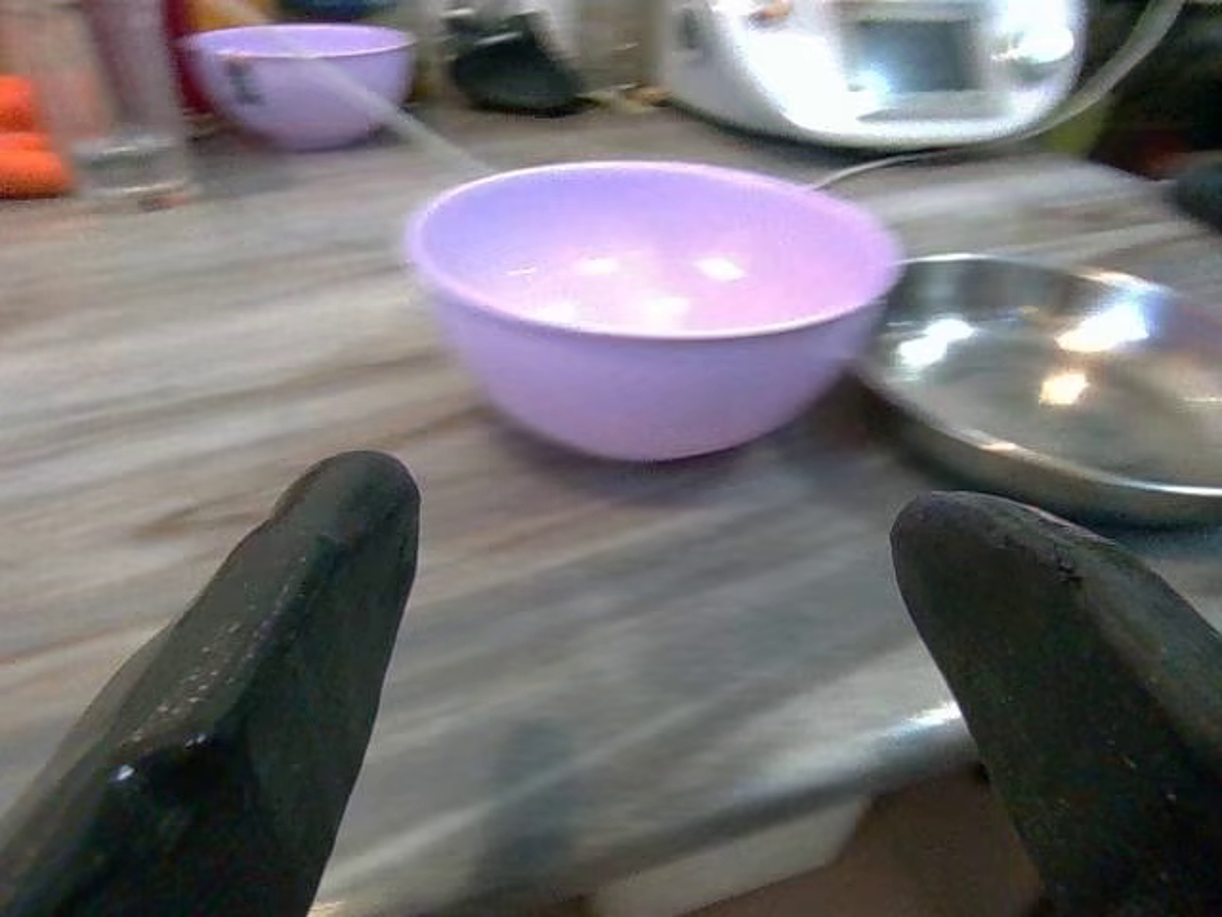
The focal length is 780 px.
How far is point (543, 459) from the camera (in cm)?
22.7
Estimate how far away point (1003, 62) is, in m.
0.532
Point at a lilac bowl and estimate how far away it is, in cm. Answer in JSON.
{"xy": [646, 310], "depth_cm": 27.0}
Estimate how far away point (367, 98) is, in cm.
50.6
